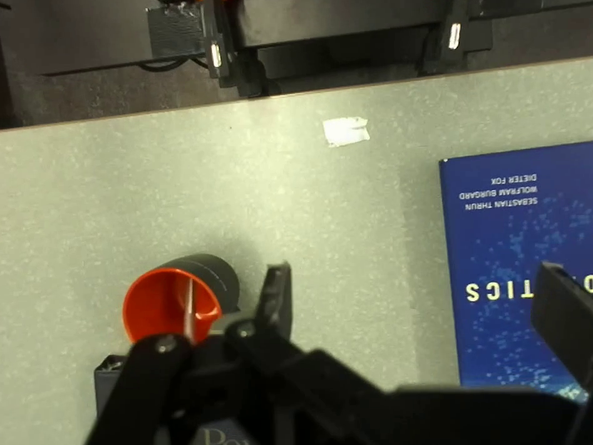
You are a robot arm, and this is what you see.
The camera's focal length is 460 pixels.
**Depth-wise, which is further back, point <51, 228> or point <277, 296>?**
Looks like point <51, 228>.

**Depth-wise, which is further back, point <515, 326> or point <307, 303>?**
Looks like point <307, 303>.

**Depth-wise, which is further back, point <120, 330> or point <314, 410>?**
Looks like point <120, 330>.

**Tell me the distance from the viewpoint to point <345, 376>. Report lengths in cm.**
9.0 centimetres.

